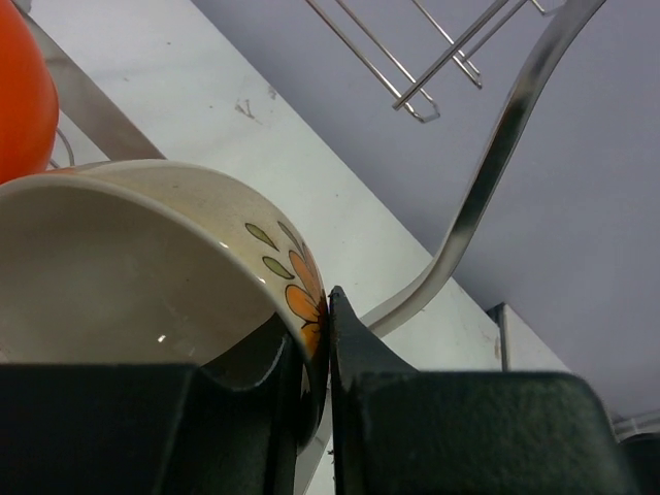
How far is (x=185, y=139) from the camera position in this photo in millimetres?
344

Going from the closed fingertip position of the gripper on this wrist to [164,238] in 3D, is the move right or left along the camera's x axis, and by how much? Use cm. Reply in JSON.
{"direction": "left", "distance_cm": 5.9}

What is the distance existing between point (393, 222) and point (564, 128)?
237 millimetres

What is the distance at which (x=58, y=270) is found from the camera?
14.3cm

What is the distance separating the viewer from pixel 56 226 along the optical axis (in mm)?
131

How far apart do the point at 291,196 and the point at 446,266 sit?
25.7 centimetres

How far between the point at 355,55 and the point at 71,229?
0.457 m

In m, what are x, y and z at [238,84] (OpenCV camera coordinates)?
(-0.112, -0.191, 0.459)

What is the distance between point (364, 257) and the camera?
0.438 metres

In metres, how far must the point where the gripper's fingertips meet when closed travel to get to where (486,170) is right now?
0.084

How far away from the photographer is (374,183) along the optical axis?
579 mm

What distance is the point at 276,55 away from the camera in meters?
0.532

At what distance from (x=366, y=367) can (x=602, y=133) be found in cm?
52.9

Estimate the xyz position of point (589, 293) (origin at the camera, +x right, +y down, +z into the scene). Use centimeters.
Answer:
(36.8, 6.2, 57.9)

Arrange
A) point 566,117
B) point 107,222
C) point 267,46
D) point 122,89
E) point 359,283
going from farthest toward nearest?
point 267,46 → point 566,117 → point 359,283 → point 122,89 → point 107,222

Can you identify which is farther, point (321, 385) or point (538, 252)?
point (538, 252)

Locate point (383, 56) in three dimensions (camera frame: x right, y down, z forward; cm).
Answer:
(5.8, -24.3, 50.0)

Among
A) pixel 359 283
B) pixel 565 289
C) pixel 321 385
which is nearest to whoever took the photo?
pixel 321 385

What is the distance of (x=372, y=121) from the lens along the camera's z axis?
541 mm

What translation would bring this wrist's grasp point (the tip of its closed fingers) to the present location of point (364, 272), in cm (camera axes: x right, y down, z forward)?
(3.7, -0.1, 27.2)

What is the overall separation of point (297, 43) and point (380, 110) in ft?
0.450

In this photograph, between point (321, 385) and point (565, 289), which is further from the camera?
point (565, 289)

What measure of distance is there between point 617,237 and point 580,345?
0.638 feet

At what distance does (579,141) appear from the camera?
489mm

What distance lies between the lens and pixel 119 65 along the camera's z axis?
33.9 cm

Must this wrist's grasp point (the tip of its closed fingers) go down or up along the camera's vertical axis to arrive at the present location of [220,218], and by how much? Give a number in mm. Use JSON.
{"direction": "up", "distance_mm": 32}

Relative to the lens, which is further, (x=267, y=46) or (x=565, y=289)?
(x=565, y=289)
